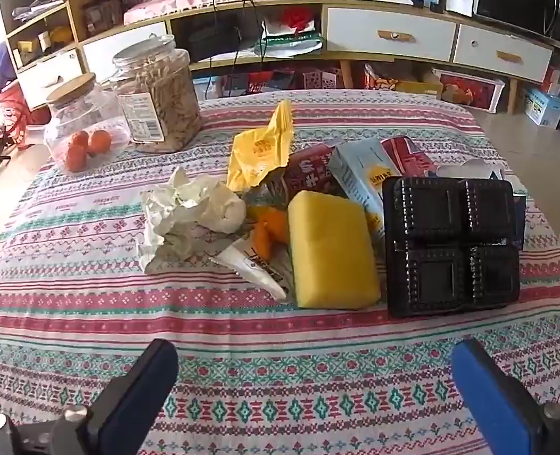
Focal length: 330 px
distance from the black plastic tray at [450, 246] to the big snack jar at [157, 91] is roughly 14.3 inches
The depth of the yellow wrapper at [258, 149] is 12.0 inches.
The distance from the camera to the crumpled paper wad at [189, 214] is 10.2 inches.
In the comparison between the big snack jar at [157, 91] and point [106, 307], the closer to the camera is point [106, 307].
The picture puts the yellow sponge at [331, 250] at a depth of 9.3 inches.
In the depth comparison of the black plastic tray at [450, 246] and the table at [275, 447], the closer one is the table.
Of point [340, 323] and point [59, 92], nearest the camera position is point [340, 323].
